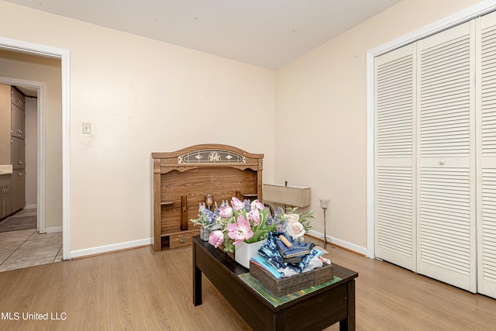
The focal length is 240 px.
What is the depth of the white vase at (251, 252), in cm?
127.1
